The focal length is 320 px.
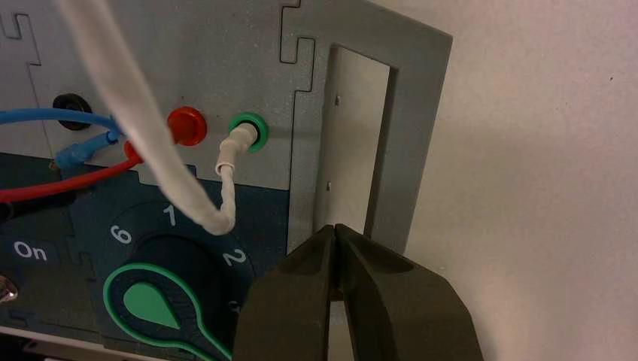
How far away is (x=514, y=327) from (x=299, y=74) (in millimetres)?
250

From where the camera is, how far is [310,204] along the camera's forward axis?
0.123 metres

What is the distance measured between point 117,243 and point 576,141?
0.250 metres

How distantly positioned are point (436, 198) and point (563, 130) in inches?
3.15

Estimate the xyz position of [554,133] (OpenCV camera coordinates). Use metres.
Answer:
(0.138, -0.026, 0.184)

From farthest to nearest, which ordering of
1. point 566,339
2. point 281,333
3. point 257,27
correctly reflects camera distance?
point 566,339
point 257,27
point 281,333

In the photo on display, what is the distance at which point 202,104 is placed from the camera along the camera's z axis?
0.114 m

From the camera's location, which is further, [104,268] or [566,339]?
[566,339]

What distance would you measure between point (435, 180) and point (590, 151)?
8.8 cm

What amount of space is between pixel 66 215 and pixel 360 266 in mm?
134

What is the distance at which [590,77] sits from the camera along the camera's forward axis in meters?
0.171

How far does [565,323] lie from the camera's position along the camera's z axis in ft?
0.757

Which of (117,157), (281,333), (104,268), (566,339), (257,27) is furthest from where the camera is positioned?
(566,339)

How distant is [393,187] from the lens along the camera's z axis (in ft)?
0.383

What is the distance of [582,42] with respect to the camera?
0.165m

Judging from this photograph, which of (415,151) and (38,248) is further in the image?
(38,248)

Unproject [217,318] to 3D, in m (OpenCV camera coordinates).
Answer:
(-0.043, 0.059, 0.135)

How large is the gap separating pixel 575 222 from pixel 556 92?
0.284 feet

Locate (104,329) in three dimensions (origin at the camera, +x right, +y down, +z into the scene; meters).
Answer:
(-0.112, 0.080, 0.168)

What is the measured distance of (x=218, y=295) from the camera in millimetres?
136

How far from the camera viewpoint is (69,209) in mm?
141

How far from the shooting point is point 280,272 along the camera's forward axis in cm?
9.0

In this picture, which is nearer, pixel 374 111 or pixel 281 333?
pixel 281 333
